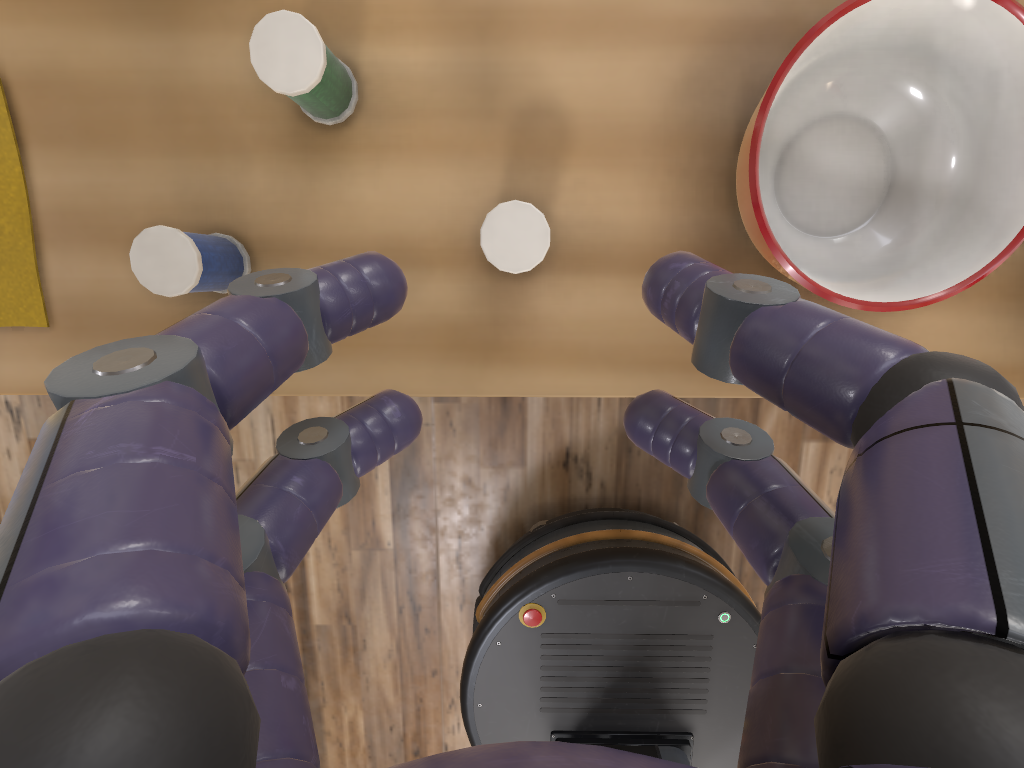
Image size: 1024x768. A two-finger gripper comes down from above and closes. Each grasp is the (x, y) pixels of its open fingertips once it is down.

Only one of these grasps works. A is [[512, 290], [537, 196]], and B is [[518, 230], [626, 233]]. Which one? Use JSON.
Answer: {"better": "A", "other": "finger_hits_object"}

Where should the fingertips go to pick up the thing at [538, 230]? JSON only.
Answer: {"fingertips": [[462, 251], [567, 233]]}

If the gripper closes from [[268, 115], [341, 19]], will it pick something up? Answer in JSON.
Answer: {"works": true}

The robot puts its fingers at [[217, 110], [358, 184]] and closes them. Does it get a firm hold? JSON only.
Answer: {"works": false, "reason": "slips"}

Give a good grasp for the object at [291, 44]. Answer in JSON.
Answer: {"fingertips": [[281, 125], [351, 32]]}

